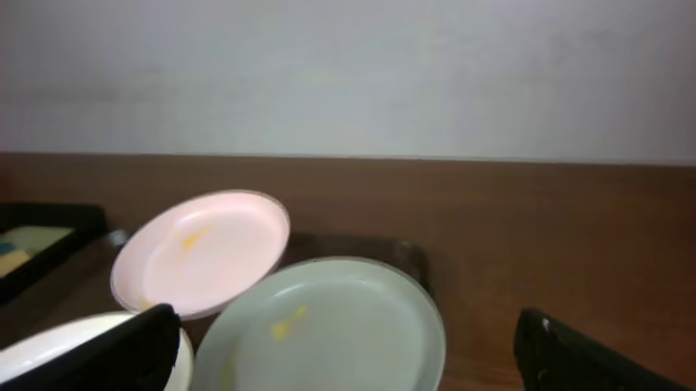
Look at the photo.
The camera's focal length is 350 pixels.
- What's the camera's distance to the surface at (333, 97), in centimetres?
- 60.9 centimetres
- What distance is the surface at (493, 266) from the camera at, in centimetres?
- 36.2 centimetres
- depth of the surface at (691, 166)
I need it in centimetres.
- 51.7 centimetres
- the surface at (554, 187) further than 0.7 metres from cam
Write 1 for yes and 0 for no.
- 0
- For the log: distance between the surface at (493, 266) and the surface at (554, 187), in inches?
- 8.3 inches
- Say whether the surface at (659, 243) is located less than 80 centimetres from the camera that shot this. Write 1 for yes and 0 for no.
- 1
